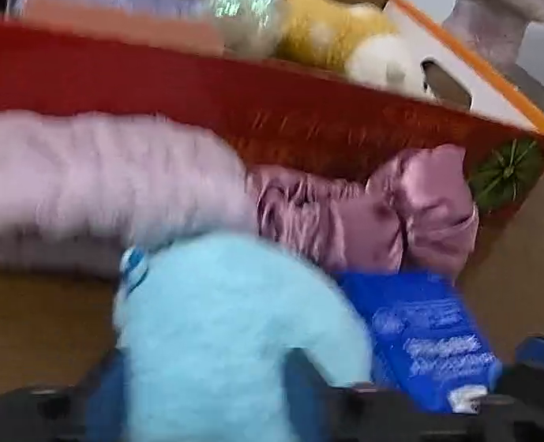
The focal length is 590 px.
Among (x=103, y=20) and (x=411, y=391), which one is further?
(x=103, y=20)

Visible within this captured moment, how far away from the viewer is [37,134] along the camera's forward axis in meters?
0.19

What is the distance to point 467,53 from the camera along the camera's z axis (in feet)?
1.30

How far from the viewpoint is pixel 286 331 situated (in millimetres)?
149

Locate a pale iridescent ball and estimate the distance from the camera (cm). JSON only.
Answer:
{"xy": [243, 5], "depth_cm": 35.5}

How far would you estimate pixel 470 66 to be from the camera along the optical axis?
0.39 m

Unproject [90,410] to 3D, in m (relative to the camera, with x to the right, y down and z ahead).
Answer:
(-0.031, 0.033, 0.096)

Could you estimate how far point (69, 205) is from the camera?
0.17 m

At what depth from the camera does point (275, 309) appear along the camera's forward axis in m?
0.15

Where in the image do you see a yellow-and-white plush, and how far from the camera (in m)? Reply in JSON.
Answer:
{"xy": [350, 40], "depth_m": 0.411}

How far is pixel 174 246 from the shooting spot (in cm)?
17.2

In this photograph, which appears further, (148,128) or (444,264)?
(444,264)

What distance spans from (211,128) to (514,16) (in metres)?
0.56

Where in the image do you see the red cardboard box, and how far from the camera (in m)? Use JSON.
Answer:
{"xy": [149, 80], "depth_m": 0.209}

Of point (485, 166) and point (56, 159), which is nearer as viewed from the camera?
point (56, 159)

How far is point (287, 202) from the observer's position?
0.21 m

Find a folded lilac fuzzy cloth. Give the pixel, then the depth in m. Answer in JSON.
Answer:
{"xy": [85, 189], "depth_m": 0.176}

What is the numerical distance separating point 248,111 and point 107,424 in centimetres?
15.4

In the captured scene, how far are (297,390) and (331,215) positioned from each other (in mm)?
98

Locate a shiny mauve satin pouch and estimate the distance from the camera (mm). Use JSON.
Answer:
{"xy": [378, 211], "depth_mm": 227}

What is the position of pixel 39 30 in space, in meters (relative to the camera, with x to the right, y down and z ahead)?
(-0.078, -0.065, 0.182)

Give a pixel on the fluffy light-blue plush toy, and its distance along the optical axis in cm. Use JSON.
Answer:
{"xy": [234, 356], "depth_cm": 13.9}

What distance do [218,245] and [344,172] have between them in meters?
0.12
